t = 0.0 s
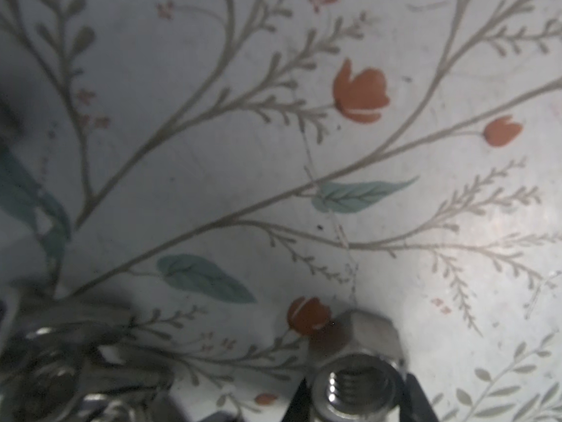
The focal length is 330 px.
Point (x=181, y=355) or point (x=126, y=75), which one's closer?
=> point (x=126, y=75)
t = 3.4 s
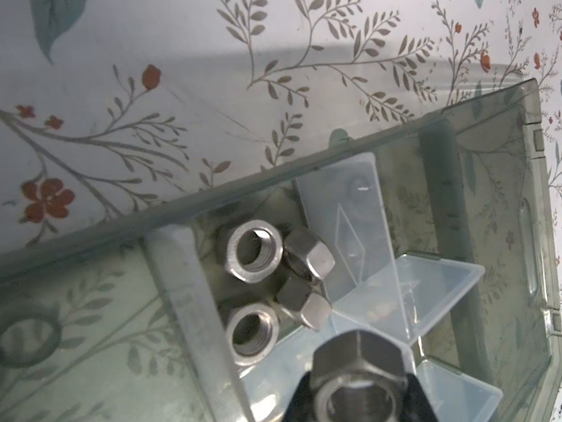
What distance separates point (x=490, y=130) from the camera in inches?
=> about 9.7 in
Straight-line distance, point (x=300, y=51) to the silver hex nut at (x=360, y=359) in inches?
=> about 5.3 in
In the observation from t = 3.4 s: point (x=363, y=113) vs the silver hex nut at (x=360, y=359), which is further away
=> point (x=363, y=113)
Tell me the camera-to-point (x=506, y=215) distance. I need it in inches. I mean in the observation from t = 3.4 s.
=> about 10.4 in
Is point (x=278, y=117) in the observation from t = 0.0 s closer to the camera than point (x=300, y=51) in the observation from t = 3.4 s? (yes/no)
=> yes
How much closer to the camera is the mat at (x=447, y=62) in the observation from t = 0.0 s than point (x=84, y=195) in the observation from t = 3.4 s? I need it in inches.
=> 2.7 in
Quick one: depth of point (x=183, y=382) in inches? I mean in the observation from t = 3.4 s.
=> about 5.7 in
